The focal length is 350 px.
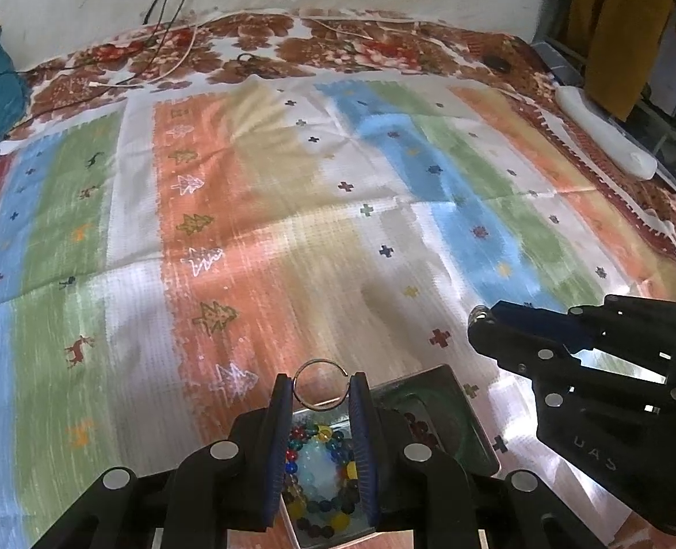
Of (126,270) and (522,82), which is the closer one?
(126,270)

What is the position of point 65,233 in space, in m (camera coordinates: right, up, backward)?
(-0.327, 0.056, -0.334)

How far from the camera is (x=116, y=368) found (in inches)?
10.03

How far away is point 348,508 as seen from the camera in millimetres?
216

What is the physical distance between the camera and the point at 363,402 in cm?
10.3

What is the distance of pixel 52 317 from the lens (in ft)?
0.875

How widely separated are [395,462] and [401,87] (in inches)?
31.08

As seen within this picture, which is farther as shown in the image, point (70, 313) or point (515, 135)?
point (515, 135)

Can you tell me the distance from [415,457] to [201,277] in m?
0.300

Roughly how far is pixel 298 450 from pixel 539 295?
1.105 ft

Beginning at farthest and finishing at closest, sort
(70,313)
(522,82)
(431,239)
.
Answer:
(522,82) > (431,239) > (70,313)

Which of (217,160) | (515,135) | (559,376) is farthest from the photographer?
(515,135)

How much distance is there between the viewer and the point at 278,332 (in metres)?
0.313

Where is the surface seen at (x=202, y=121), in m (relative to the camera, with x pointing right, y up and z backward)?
(-0.214, 0.252, -0.504)

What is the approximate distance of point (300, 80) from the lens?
2.133ft

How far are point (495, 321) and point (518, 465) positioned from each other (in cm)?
17.1

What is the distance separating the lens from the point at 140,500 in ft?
0.187

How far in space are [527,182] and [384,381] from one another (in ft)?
1.541

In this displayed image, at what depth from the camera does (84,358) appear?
25.5cm

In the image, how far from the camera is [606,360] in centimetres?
33.9

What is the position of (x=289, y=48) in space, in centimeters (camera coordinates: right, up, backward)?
(-11.0, 55.0, -72.6)

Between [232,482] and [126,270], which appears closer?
[232,482]

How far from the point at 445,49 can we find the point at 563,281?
809 millimetres
